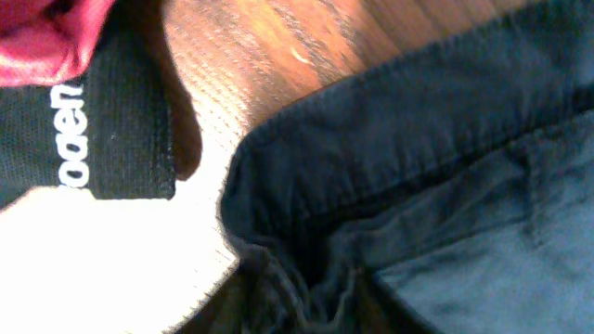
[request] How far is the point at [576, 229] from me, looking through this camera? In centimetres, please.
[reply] 11.3
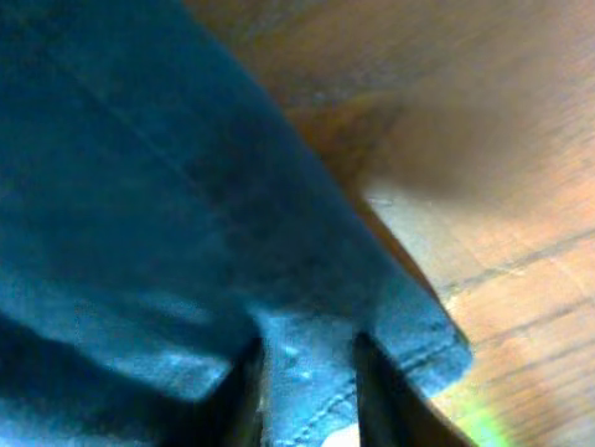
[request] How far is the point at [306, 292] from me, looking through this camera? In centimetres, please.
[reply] 8.4
